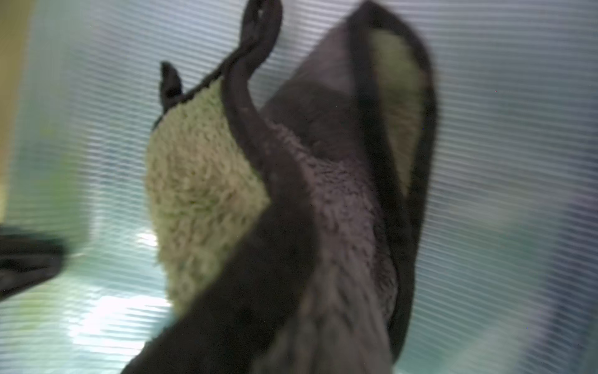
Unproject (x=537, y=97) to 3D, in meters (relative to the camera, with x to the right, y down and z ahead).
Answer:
(0.097, -0.034, 0.085)

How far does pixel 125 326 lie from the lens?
0.100 meters

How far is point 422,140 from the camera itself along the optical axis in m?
0.090

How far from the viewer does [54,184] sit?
0.099 meters

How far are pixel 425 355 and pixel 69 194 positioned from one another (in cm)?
17.7

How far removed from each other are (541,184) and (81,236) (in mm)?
205

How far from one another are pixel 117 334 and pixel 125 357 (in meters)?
0.011

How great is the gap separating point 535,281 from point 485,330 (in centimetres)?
2.8

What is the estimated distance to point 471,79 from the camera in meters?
0.086

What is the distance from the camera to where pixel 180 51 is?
3.58 inches

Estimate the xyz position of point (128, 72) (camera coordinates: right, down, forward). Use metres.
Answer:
(-0.076, -0.048, 0.094)

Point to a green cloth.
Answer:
(201, 181)

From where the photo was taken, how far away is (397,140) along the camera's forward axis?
0.296 ft

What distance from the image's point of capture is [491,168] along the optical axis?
8.8 cm

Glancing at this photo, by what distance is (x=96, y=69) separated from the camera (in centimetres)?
9.5
